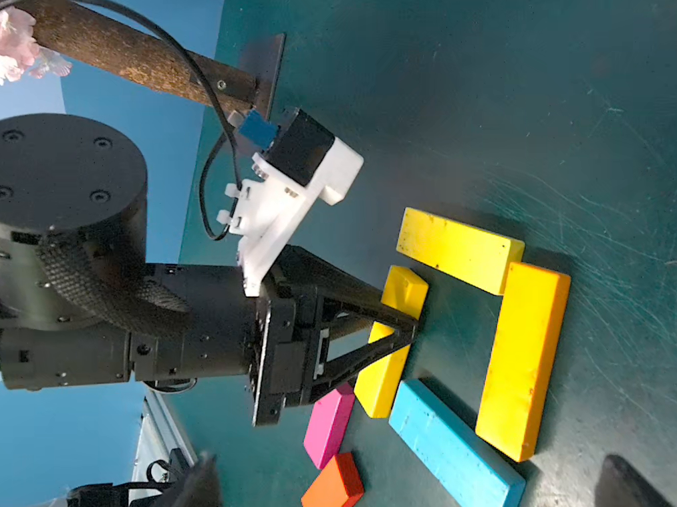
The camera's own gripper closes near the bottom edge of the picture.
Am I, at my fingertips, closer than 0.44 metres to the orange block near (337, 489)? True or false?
true
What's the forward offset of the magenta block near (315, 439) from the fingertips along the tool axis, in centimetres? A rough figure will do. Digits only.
19
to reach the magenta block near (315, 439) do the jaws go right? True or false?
false
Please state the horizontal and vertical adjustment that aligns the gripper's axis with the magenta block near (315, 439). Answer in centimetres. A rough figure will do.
left 7, down 20
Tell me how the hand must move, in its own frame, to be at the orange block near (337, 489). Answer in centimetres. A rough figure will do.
left 4, down 20, forward 15
